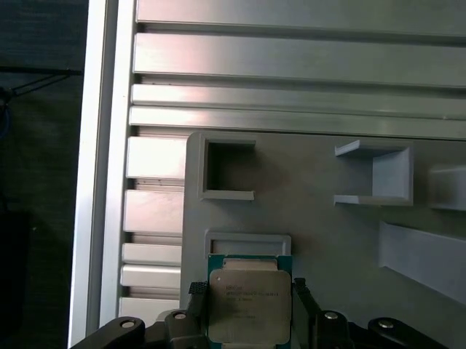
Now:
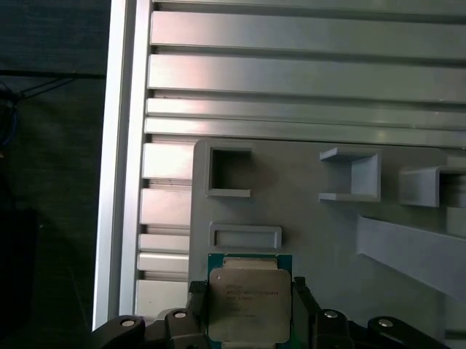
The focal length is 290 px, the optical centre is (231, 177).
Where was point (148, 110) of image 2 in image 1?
[133, 98]
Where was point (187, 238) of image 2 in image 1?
[179, 247]
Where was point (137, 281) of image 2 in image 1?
[121, 299]
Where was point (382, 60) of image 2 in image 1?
[406, 40]
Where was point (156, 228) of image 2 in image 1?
[142, 236]
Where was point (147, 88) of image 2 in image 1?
[132, 72]
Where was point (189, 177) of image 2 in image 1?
[181, 176]
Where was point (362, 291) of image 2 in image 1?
[385, 311]
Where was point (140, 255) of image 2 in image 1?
[123, 268]
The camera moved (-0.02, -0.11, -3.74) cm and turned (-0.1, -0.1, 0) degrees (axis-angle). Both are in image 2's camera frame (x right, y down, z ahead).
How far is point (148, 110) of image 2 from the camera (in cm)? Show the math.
Match in image 1: (133, 98)
Lens distortion: small
Without the rotation = (133, 98) rotated by (0.1, 0.1, 0) degrees = (134, 98)
Parallax in x = 134 − 148 = -14 px
Pixels from centre = 134 − 231 = -97 px
Depth = (focal length × move right − pixels from centre × move ahead) / parallax = (290 × (-0.02) − (-97) × (-3.74)) / (-14) = (-5.8 − 362.78) / (-14) = -368.58 / (-14) = 26.3 cm
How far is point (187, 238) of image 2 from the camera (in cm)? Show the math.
Match in image 1: (179, 247)
Lens distortion: small
Without the rotation = (179, 247) rotated by (0.1, 0.1, 0) degrees = (180, 246)
Parallax in y = 246 − 238 = 8 px, too small to triangulate
Depth by eye ≈ 25.1 cm
